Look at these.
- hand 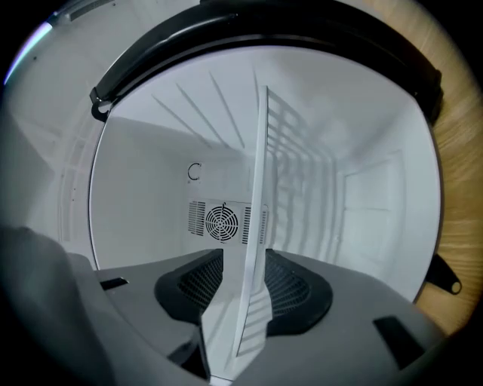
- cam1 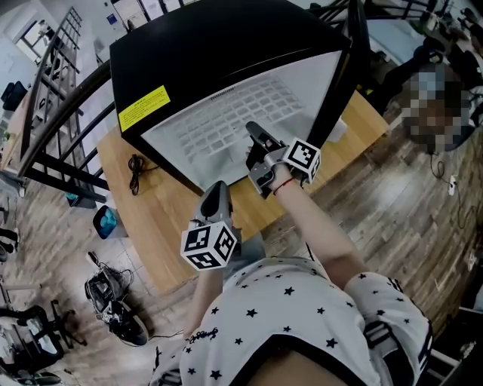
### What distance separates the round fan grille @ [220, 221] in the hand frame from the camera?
Approx. 9.9 inches

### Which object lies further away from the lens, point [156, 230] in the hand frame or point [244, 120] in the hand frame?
Point [156, 230] in the hand frame

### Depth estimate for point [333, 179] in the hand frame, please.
Approx. 8.0 inches

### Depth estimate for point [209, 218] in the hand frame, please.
Approx. 10.2 inches

